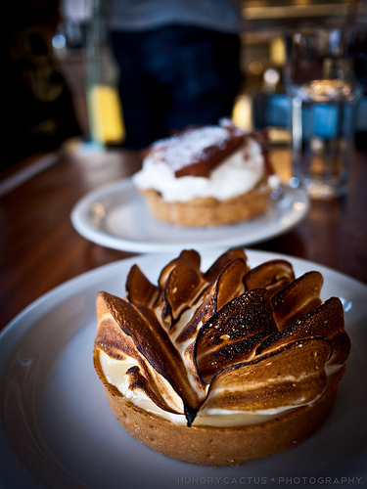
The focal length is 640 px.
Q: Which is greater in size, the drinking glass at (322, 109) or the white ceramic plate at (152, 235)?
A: white ceramic plate
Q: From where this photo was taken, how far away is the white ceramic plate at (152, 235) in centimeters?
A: 42.2
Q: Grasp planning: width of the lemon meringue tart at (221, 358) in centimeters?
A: 10.6
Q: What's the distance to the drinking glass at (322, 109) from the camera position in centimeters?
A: 49.5
